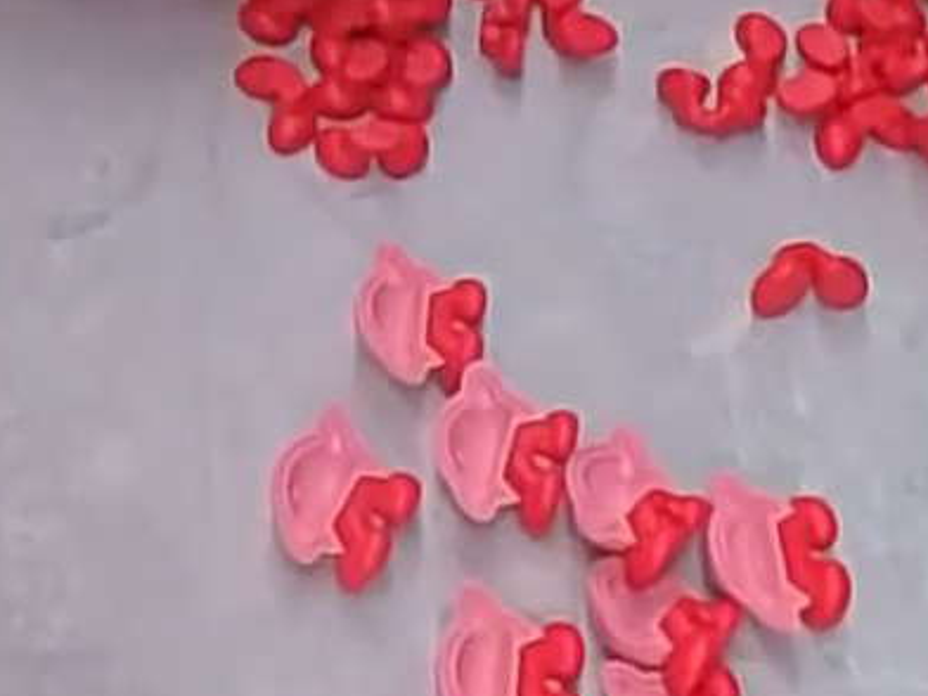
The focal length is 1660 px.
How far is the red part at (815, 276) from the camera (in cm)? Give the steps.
Edge pixels: (748, 295), (868, 281)
Physical size: about 3.3 cm
Size in pixels = sqrt((868 - 748)^2 + (295 - 281)^2) = 121 px
Depth = focal length * physical size / size in pixels = 1660 * 3.3 / 121 = 45.3 cm
